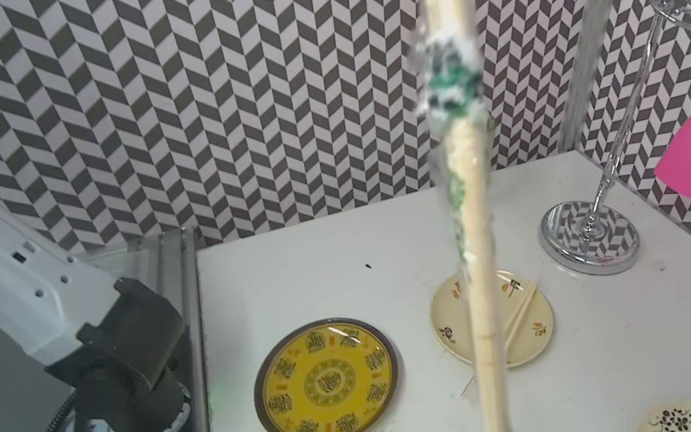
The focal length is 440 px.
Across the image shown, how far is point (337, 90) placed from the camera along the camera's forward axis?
0.679 m

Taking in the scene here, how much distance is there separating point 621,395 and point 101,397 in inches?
20.16

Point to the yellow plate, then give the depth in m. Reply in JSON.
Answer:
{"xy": [326, 381], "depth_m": 0.490}

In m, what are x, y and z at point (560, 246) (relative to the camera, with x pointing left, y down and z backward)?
(-0.323, 0.043, -0.602)

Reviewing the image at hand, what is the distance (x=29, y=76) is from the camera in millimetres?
570

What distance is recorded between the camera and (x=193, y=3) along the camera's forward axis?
574 millimetres

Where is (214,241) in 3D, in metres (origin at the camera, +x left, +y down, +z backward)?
(0.205, 0.043, -0.753)

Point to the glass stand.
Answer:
[590, 236]

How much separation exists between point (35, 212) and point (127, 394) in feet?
1.211

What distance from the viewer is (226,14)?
1.929 feet

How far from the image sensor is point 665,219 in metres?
0.658

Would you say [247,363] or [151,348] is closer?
[151,348]

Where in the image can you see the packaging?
[448,81]

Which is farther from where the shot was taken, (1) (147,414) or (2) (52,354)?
(1) (147,414)

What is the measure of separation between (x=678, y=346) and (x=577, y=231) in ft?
0.670

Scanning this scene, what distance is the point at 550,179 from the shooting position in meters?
0.770

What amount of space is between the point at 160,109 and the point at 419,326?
0.432 meters

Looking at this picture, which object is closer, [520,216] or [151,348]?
[151,348]

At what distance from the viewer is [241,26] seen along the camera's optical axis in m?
0.599

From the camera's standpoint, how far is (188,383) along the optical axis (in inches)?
19.68

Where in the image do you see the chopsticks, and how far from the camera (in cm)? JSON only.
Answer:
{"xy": [521, 315], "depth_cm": 52.1}
